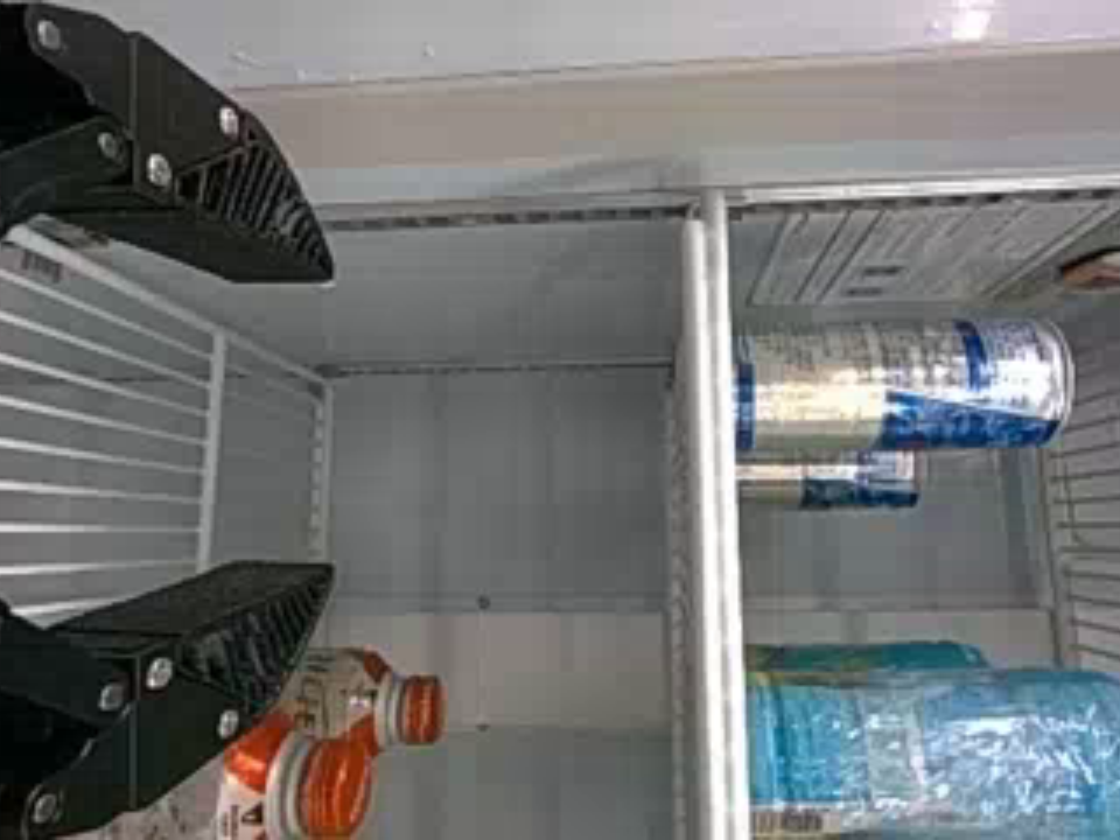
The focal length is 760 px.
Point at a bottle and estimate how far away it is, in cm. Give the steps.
Pixel: (299, 778)
Endpoints: (225, 775), (372, 775)
Span in pixels = 372 - 225 = 147 px
Real span ≈ 5.9 cm
Distance from the camera = focal length * real span / span in pixels = 760 * 5.9 / 147 = 30.5 cm
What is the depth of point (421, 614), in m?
0.586
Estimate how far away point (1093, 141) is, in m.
0.269
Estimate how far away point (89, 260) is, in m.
0.345
